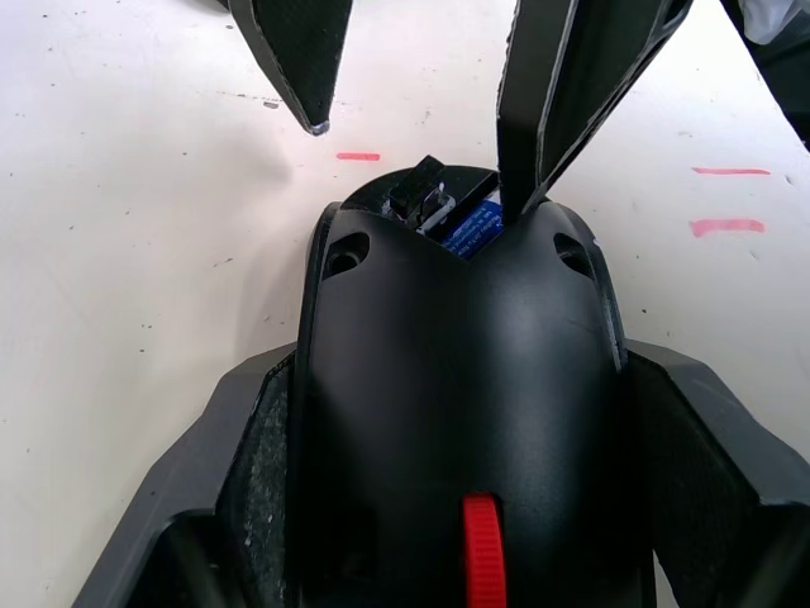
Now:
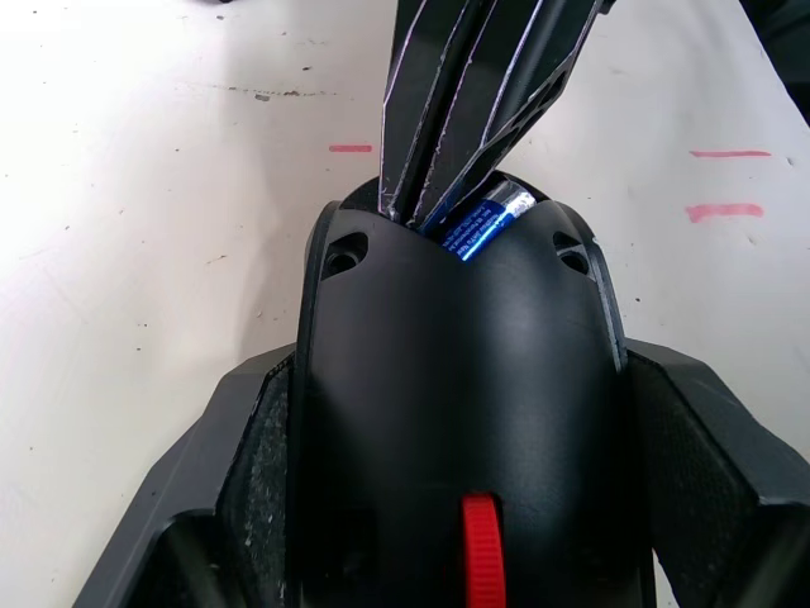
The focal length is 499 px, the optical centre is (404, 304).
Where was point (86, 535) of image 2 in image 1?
[80, 541]
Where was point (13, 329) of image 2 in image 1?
[10, 328]
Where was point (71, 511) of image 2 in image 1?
[65, 516]
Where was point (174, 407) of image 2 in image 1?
[175, 410]
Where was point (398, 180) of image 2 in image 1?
moved
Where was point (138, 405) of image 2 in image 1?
[138, 408]
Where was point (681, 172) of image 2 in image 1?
[684, 188]
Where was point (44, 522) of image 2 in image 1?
[36, 527]
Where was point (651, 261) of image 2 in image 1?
[656, 273]
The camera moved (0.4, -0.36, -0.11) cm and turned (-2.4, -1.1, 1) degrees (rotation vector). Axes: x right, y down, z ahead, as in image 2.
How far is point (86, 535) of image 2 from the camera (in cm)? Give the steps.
Match in image 1: (80, 541)
Lens distortion: small
Without the rotation = (80, 541) rotated by (2.4, 1.1, -1) degrees = (103, 519)
Shift in x = 103 − 86 = 17 px
Pixels from centre = 103 − 404 = -301 px
Depth = (focal length × move right − pixels from centre × move ahead) ÷ shift = (499 × 0.4 − (-301) × (-0.11)) ÷ 17 = (199.6 − 33.11) ÷ 17 = 166.49 ÷ 17 = 9.8 cm
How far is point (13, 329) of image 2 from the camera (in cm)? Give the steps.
Match in image 1: (10, 328)
Lens distortion: small
Without the rotation = (10, 328) rotated by (2.4, 1.1, -1) degrees = (26, 314)
Shift in y = 314 − 329 = -15 px
Pixels from centre = 314 − 304 = 10 px
Depth = (focal length × move down − pixels from centre × move ahead) ÷ shift = (499 × (-0.36) − 10 × (-0.11)) ÷ (-15) = (-179.64 − (-1.1)) ÷ (-15) = -178.54 ÷ (-15) = 11.9 cm
